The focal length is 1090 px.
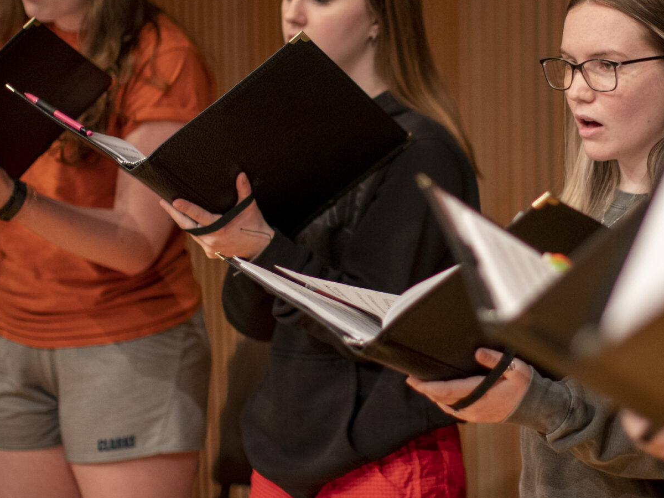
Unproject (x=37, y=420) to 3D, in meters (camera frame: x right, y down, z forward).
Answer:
(-0.58, 0.34, 2.28)

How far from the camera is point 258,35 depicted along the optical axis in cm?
394

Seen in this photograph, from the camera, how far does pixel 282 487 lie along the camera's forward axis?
192 cm

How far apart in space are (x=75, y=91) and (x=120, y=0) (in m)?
0.33

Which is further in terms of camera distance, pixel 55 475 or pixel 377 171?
pixel 55 475

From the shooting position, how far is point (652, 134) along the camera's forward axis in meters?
1.62

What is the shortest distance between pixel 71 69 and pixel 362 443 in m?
0.83

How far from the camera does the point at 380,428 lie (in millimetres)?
1812

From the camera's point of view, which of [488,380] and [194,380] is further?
[194,380]

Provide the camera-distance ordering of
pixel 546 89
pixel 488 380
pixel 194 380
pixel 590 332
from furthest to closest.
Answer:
pixel 546 89 → pixel 194 380 → pixel 488 380 → pixel 590 332

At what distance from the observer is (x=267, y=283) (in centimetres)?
143

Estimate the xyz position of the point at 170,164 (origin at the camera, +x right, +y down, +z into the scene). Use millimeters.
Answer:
(-249, -132, 1727)

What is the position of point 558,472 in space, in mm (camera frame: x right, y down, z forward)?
(336, 332, 1614)

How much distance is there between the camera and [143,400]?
2.20 metres

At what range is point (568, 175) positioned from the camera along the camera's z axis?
1813 millimetres

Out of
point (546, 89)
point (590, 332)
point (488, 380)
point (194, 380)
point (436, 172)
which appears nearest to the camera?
point (590, 332)

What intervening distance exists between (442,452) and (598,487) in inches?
15.7

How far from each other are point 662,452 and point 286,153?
88cm

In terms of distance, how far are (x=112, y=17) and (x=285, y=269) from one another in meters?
0.98

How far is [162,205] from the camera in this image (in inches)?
74.9

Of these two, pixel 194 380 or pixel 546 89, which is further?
pixel 546 89

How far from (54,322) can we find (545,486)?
1085mm

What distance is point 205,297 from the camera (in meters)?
4.29
